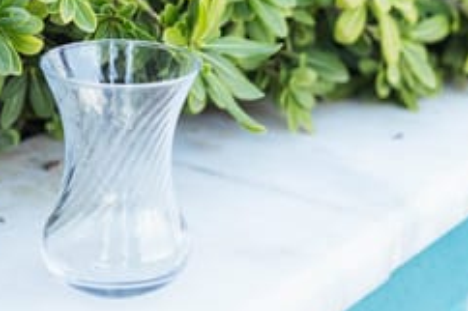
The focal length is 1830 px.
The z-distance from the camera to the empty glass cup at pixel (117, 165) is 69 centimetres.
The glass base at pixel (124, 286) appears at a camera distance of 69 centimetres.
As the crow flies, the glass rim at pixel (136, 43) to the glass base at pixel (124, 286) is 9 centimetres.
